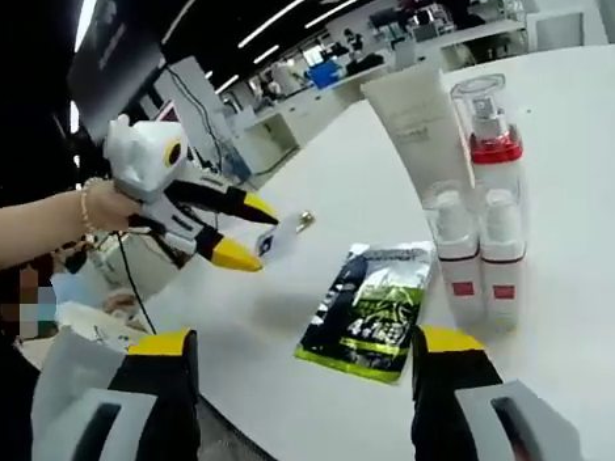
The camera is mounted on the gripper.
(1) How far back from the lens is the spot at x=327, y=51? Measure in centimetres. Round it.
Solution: That's 443 cm.
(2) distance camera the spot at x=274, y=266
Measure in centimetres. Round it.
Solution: Its depth is about 43 cm.
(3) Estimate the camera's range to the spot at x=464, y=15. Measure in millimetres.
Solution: Maybe 2281 mm.
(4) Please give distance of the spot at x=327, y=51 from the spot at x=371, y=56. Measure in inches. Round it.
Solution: Looks like 111 in.
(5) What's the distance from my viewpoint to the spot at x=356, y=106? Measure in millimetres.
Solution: The spot at x=356, y=106 sits about 1101 mm away.
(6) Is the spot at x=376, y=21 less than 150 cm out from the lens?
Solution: No.
